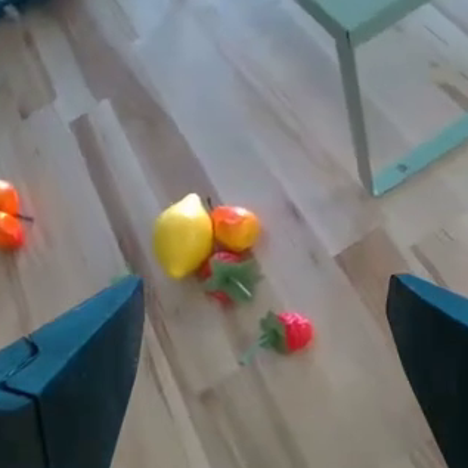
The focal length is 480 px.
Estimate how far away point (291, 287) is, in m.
0.318
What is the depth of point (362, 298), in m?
0.300
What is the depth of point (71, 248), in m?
0.387
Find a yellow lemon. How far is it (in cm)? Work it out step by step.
Pixel: (182, 225)
Edges: (155, 256), (210, 219)
Size in the image = sqrt((210 - 155)^2 + (256 - 219)^2) = 66 px
Physical size ≈ 4.5 cm
Distance from the camera = focal length * physical size / size in the image = 480 * 4.5 / 66 = 32.7 cm
